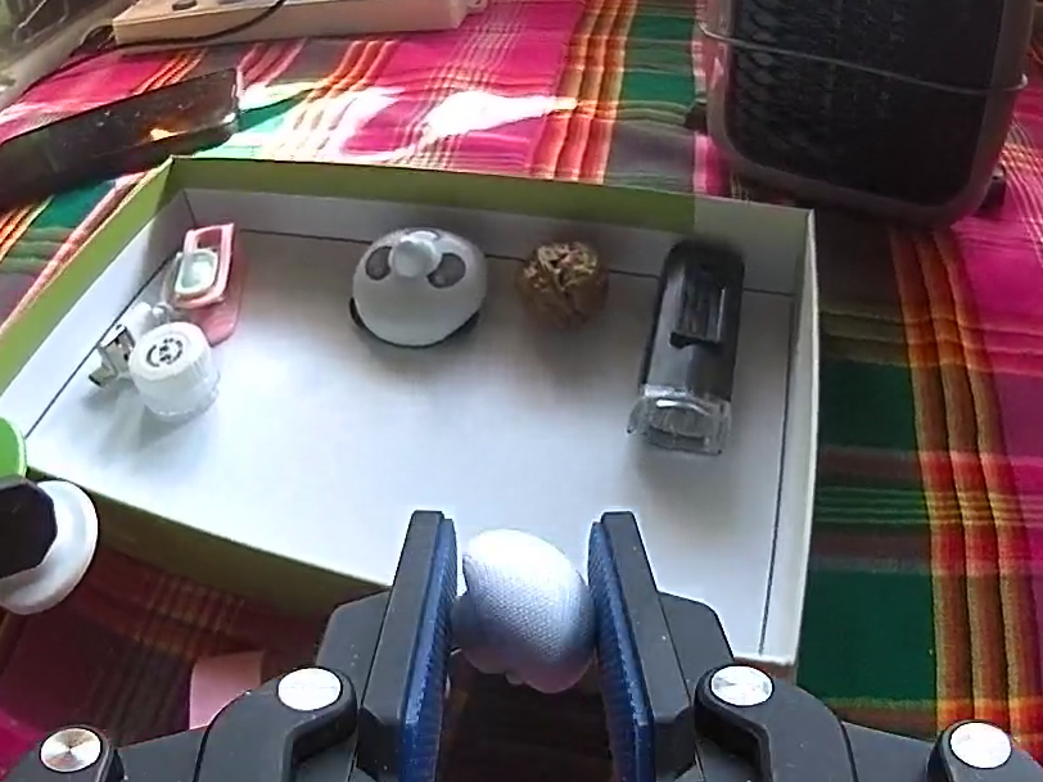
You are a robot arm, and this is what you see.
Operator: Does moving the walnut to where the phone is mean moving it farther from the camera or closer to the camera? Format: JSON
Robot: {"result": "farther"}
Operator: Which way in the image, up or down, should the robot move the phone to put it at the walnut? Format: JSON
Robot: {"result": "down"}
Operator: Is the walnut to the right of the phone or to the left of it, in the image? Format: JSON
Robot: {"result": "right"}
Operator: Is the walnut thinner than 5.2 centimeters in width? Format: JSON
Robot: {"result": true}
